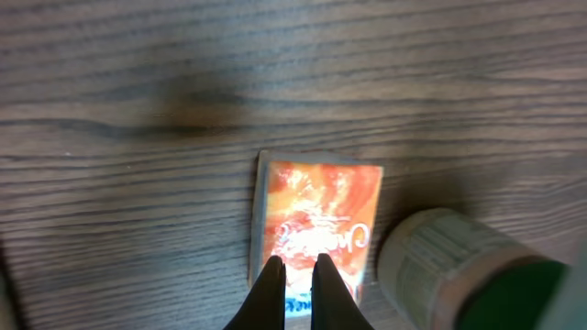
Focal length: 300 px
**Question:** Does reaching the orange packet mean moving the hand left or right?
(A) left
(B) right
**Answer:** (B) right

